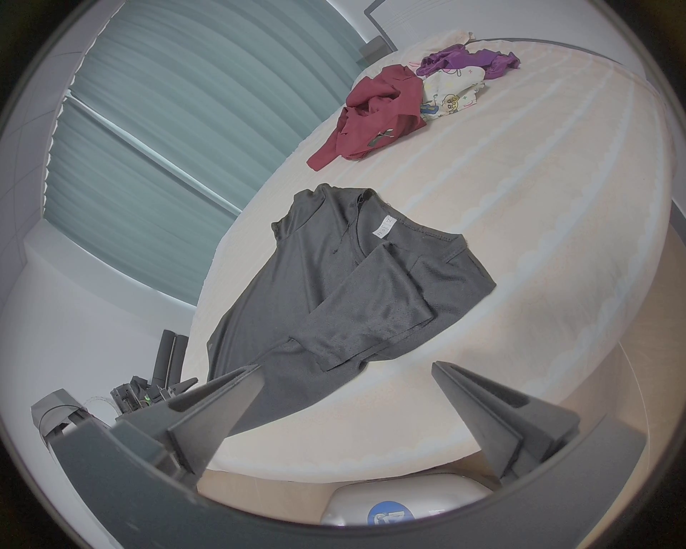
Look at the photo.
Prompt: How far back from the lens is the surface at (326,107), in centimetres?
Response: 116.9 centimetres.

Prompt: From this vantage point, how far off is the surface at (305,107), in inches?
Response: 44.4 inches.

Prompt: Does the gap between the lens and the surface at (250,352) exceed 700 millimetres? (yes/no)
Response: No.

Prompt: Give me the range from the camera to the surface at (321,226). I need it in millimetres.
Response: 331 millimetres.

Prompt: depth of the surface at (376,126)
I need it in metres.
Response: 0.270 metres.

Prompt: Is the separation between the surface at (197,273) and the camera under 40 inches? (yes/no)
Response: No.

